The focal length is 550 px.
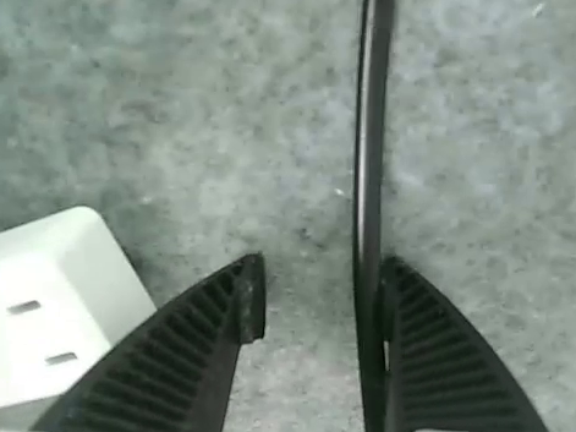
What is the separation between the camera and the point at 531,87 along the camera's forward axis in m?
0.117

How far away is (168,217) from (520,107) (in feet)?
0.270

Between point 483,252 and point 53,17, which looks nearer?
point 53,17

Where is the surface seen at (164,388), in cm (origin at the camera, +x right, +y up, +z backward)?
(-2.0, -2.8, -9.2)

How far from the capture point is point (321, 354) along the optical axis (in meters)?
0.145

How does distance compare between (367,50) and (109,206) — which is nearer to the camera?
(367,50)

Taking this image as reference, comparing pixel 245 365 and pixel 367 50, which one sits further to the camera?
pixel 245 365

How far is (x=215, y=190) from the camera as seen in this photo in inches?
4.97

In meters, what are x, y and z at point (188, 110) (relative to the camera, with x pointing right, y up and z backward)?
(-0.021, 0.023, -0.118)

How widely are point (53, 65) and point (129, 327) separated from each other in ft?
0.194

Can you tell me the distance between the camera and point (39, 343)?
0.392 feet

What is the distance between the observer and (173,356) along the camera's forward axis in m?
0.099

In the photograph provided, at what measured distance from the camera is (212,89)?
0.379 ft

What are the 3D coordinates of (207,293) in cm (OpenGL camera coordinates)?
(-1.7, -1.6, -11.7)

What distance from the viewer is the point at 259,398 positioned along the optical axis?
0.501ft

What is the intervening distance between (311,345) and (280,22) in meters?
0.080

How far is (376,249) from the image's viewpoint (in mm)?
126

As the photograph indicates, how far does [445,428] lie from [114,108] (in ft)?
0.287

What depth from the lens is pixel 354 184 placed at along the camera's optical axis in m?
0.126

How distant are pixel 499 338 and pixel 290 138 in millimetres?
77
